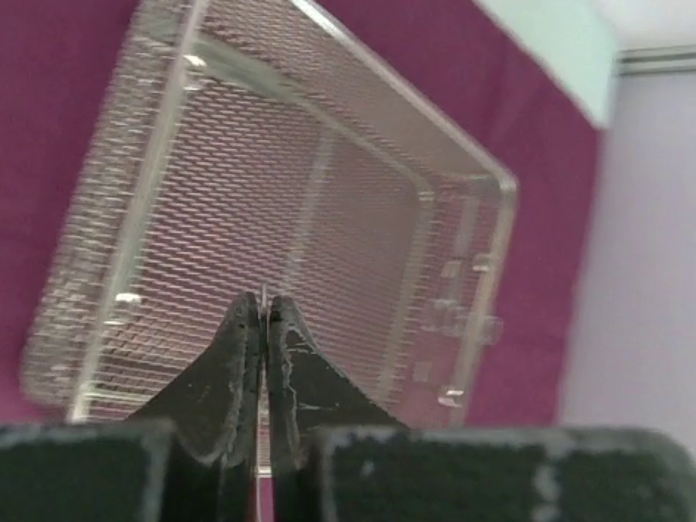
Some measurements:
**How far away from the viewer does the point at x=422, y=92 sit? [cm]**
53.9

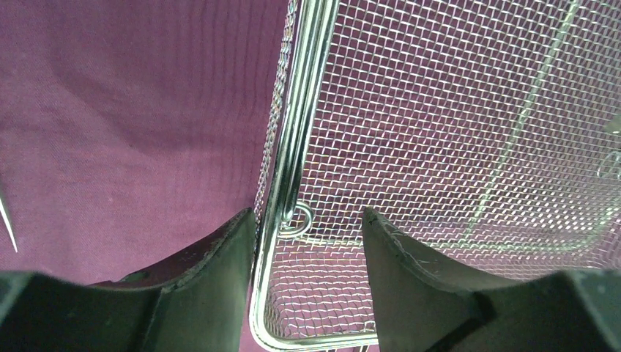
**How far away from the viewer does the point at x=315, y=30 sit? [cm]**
9.3

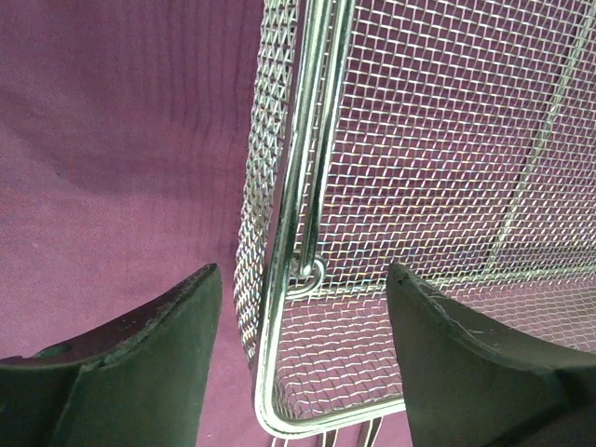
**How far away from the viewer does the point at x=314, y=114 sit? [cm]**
9.8

